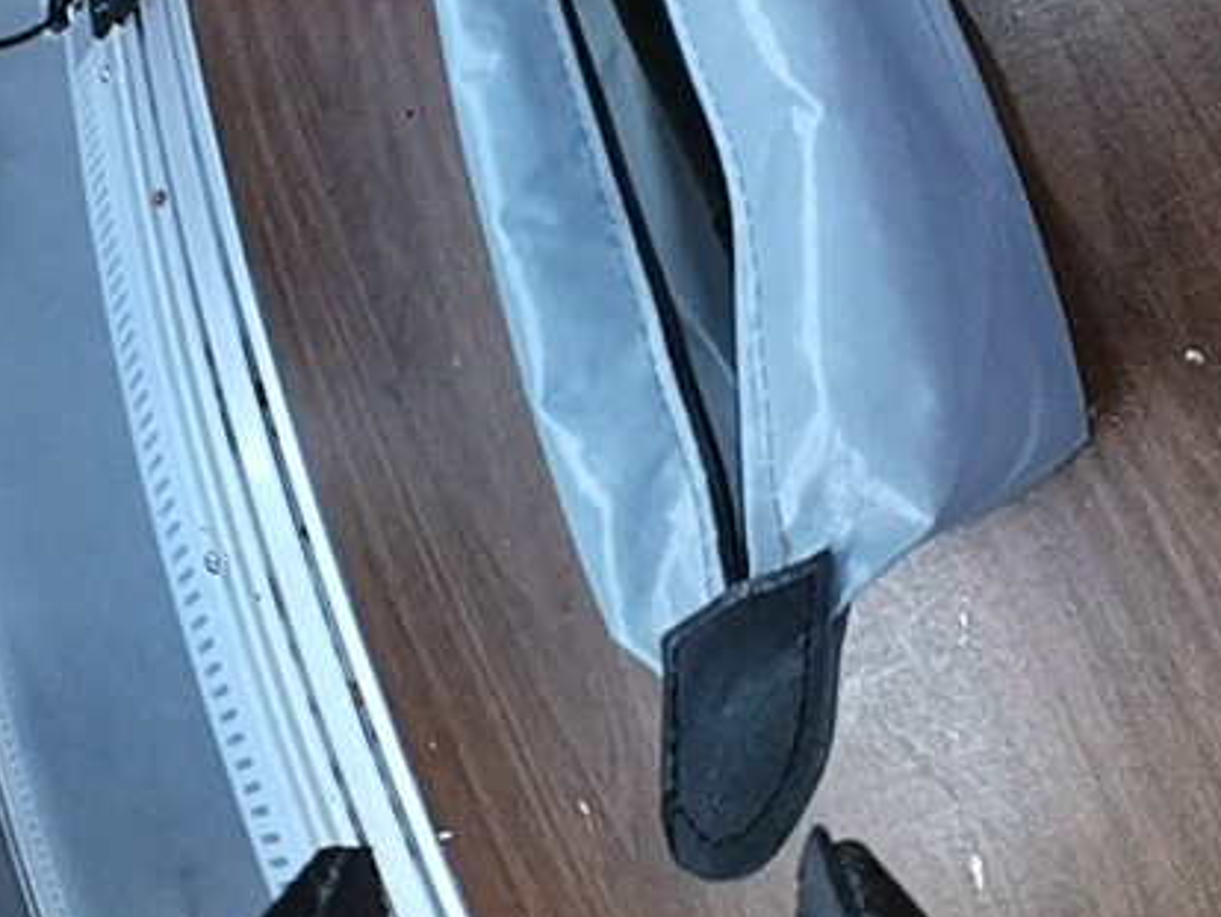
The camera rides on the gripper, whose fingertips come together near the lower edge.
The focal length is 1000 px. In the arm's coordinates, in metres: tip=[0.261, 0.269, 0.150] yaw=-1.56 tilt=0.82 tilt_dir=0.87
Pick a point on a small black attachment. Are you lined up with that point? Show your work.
Small black attachment: at (750, 667)
Spot straight below the gripper: (687, 840)
Gap right in the image ≈ 0.003 m
Gap up in the image ≈ 0.020 m
Image right, in the arm's axes = (cos(yaw), sin(yaw)) = (cos(-1.56), sin(-1.56)) = (0.011, -1.000)
Image up, in the arm's axes = (-sin(yaw), cos(yaw)) = (1.000, 0.011)
Move = gap right · image right + gap up · image up = 0.003 · (0.011, -1.000) + 0.020 · (1.000, 0.011) = (0.020, -0.003) m
Goal = tip + move = (0.261, 0.269) + (0.020, -0.003) = (0.281, 0.266) m
Length of the move = √(0.020² + (-0.003)²) = 0.02022 m
Lined up (within 0.02 m)? 0.02022 ≥ 0.02, so no
